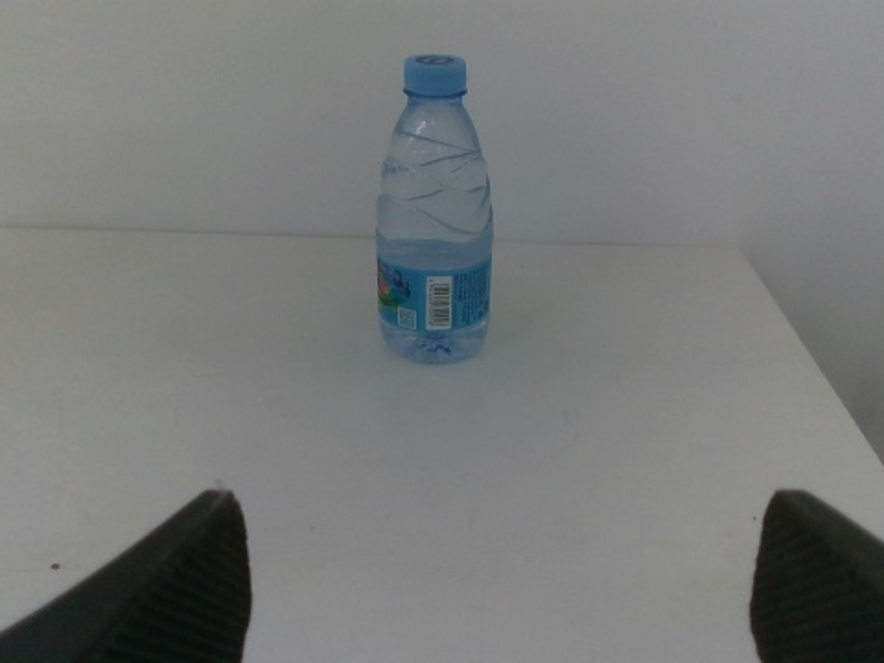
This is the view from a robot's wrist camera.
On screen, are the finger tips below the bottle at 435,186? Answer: yes
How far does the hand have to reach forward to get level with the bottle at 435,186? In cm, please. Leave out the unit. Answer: 33.5
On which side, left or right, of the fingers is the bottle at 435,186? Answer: left
